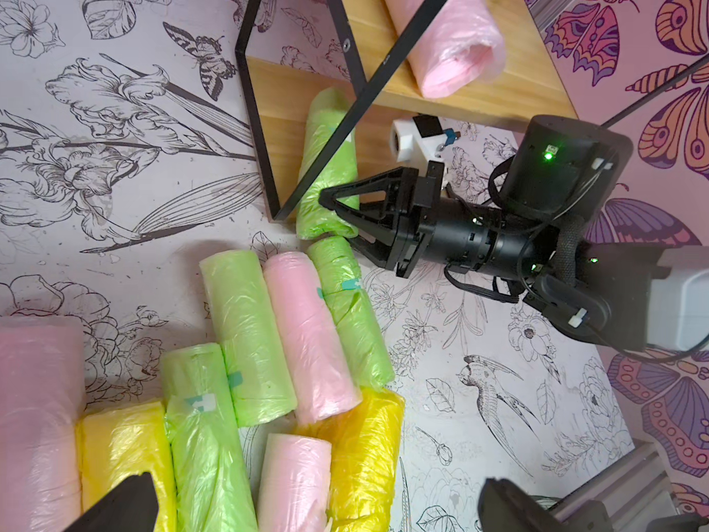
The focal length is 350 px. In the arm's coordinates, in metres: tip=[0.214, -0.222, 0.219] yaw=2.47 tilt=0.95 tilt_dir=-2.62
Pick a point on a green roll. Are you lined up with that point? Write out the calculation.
Green roll: pixel (318, 215)
Going straight down, the gripper lands at: (206, 472)
Gap right in the image ≈ 0.077 m
Gap up in the image ≈ 0.210 m
Image right, in the arm's axes = (cos(yaw), sin(yaw)) = (cos(2.47), sin(2.47)) = (-0.783, 0.622)
Image up, in the arm's axes = (-sin(yaw), cos(yaw)) = (-0.622, -0.783)
Move = gap right · image right + gap up · image up = 0.077 · (-0.783, 0.622) + 0.210 · (-0.622, -0.783) = (-0.191, -0.117) m
Goal = tip + move = (0.214, -0.222) + (-0.191, -0.117) = (0.023, -0.339) m
Distance to move = √((-0.191)² + (-0.117)²) = 0.224 m
Lined up (within 0.02 m)? 0.224 ≥ 0.02, so no
